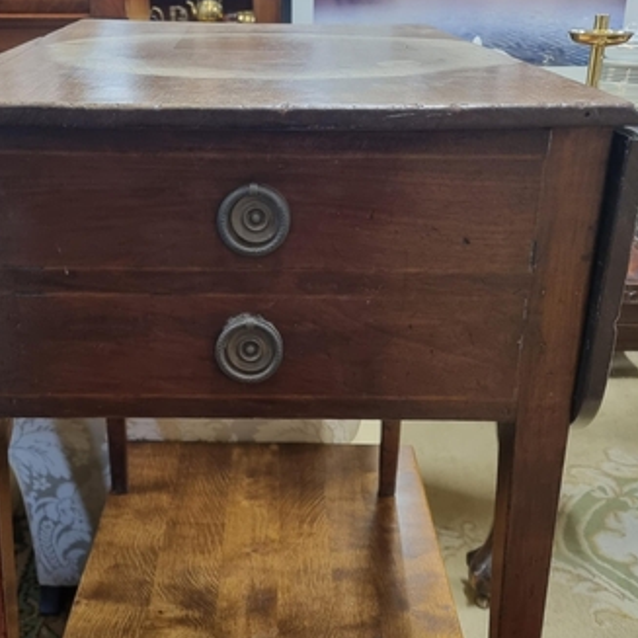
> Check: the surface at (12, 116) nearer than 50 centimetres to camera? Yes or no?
No
